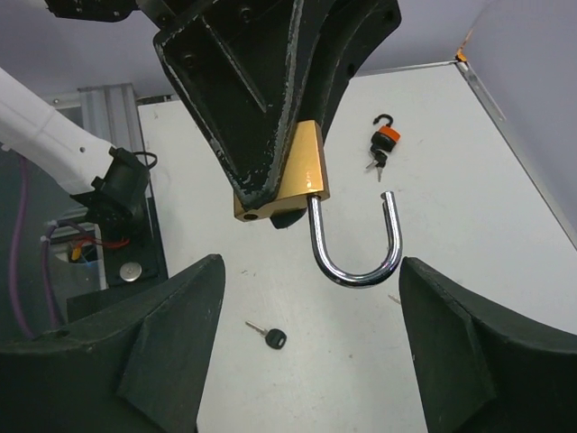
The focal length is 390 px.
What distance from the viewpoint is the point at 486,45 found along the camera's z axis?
2.734 feet

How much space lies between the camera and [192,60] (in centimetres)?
16.2

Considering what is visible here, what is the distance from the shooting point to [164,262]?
0.598m

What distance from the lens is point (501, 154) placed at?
2.541 feet

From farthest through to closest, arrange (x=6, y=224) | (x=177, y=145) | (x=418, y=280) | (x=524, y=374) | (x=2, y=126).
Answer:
(x=177, y=145) → (x=6, y=224) → (x=2, y=126) → (x=418, y=280) → (x=524, y=374)

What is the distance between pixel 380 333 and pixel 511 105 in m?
0.581

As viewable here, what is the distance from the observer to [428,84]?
2.779 feet

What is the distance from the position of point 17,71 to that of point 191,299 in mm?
762

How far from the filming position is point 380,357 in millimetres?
563

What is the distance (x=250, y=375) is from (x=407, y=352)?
0.232 metres

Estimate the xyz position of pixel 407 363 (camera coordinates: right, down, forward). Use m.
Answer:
(0.176, 0.216, 0.561)

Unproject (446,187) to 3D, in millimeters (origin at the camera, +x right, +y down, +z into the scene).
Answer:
(300, -55, 719)

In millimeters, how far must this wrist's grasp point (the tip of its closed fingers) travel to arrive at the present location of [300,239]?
493

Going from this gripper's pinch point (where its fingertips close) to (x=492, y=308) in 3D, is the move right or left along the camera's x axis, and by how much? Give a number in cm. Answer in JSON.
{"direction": "right", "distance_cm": 4.0}

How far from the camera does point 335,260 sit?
0.629 meters

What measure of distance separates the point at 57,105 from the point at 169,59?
0.686 metres

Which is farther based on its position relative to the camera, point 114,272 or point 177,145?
point 177,145

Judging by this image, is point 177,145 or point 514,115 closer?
point 177,145

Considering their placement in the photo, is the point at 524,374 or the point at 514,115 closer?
the point at 524,374

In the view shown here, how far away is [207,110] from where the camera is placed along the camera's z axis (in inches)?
6.13

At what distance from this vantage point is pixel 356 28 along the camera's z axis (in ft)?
0.556

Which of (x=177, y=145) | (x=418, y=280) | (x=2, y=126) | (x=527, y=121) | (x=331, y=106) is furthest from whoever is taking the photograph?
(x=527, y=121)

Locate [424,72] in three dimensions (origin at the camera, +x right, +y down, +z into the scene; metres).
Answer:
(0.309, -0.327, 0.865)

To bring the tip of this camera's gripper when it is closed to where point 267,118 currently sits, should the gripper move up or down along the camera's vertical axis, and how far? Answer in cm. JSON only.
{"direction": "up", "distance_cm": 5.4}

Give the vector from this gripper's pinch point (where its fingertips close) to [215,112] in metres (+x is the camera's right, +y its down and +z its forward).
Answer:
(-0.037, -0.059, 0.006)

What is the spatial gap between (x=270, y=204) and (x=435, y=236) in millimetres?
589

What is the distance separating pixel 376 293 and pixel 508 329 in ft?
1.808
